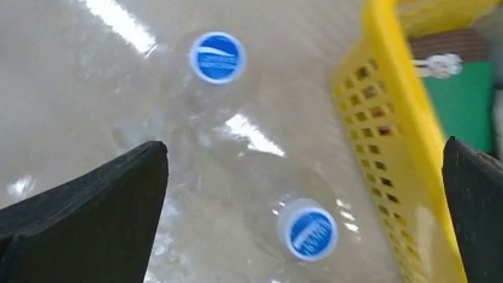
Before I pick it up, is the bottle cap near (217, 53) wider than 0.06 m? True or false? false
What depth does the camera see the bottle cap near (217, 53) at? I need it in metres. 0.25 m
